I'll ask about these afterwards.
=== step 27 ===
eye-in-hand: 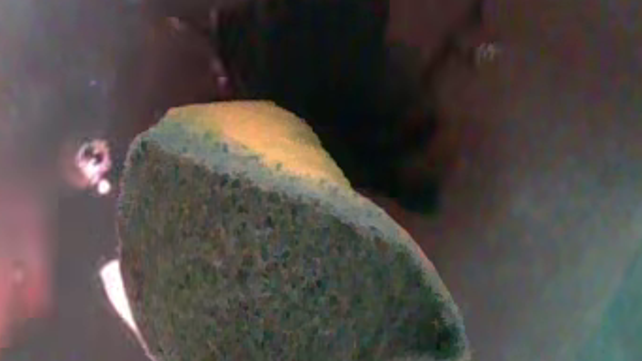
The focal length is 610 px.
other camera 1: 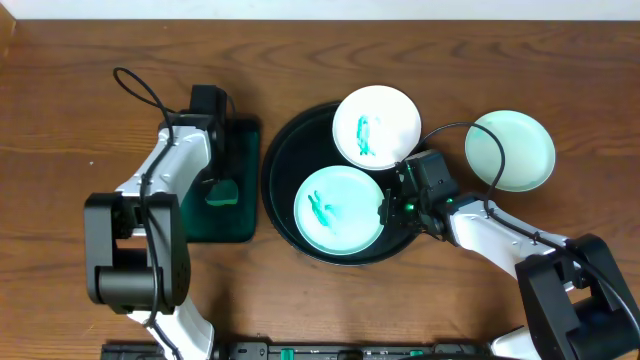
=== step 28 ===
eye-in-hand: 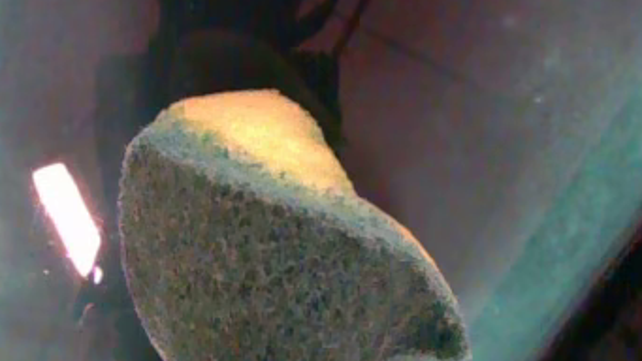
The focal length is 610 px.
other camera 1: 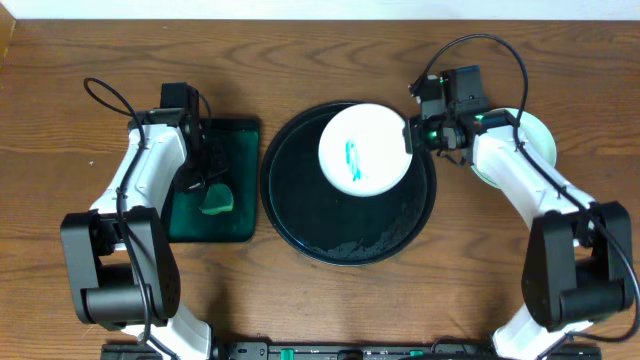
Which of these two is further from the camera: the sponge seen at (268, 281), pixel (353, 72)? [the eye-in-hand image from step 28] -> pixel (353, 72)
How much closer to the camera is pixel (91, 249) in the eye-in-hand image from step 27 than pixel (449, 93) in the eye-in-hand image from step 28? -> 0.9 in
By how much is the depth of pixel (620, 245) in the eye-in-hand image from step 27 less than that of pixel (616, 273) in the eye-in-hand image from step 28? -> 1.4 in
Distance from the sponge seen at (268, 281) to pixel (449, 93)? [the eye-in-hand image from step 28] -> 2.9 in
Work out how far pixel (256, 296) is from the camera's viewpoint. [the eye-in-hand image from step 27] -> 2.9 in
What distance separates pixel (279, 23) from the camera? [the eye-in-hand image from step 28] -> 4.7 in
